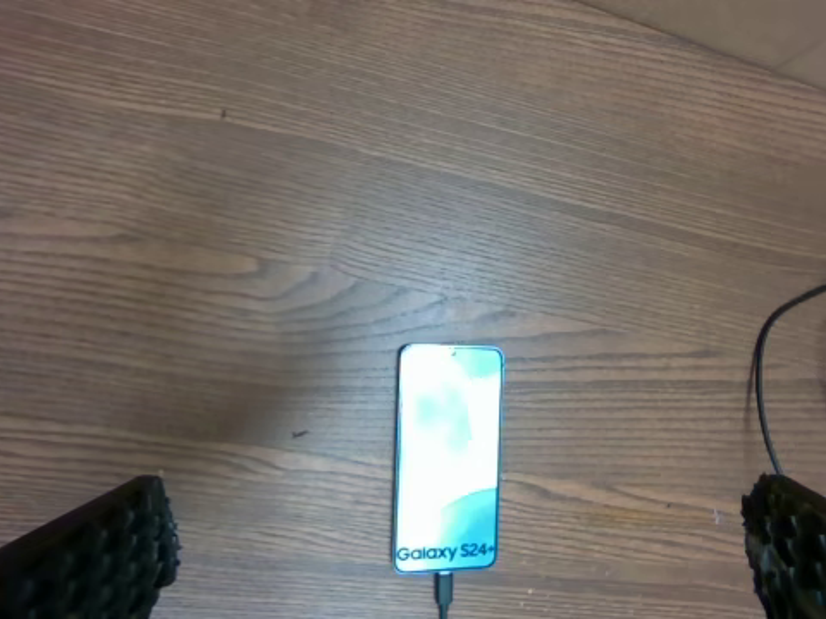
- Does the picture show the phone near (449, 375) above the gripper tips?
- yes
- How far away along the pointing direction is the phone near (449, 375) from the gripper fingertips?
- 26.1 cm
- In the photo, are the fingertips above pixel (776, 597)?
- yes
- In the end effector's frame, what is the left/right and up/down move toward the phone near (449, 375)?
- right: 0.6 cm, down: 14.2 cm
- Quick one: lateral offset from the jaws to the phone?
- right: 0.6 cm
